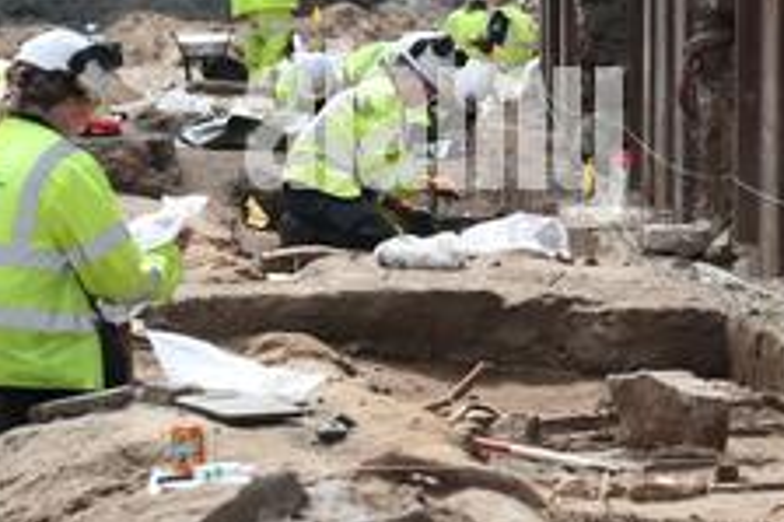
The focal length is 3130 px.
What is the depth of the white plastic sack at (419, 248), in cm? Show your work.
Endpoints: (373, 256), (463, 249)
Real span ≈ 38.6 cm
Span in pixels = sqrt((463 - 373)^2 + (256 - 249)^2) = 90 px
Distance from the camera = focal length * real span / span in pixels = 3130 * 38.6 / 90 = 1342.4 cm
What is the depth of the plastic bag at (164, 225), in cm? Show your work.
Endpoints: (135, 241), (208, 196)
Real span ≈ 26.8 cm
Span in pixels = sqrt((208 - 135)^2 + (241 - 196)^2) = 86 px
Distance from the camera = focal length * real span / span in pixels = 3130 * 26.8 / 86 = 975.4 cm
